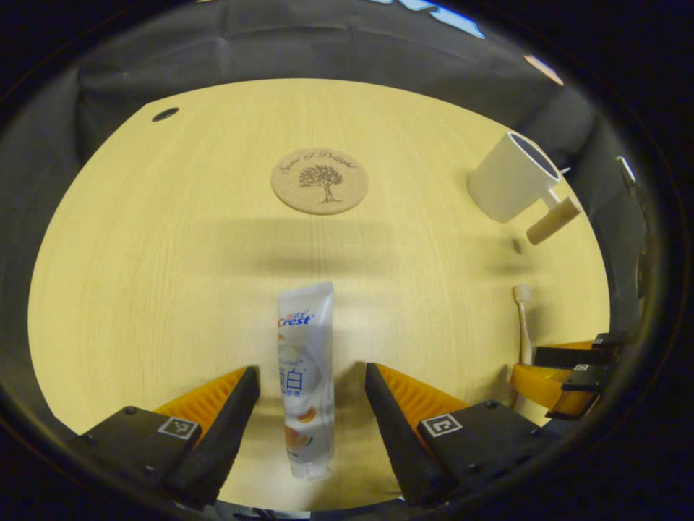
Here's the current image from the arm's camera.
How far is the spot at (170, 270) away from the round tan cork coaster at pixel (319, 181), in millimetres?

184

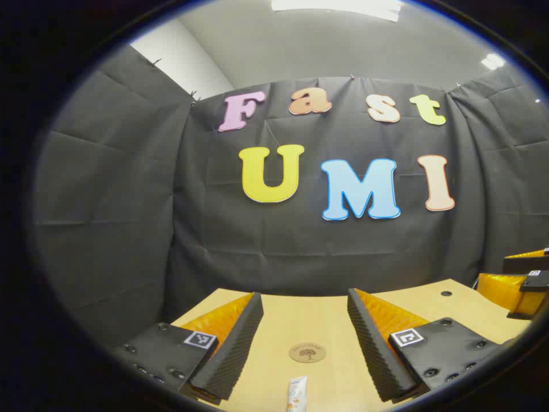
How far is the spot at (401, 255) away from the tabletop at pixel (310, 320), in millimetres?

654

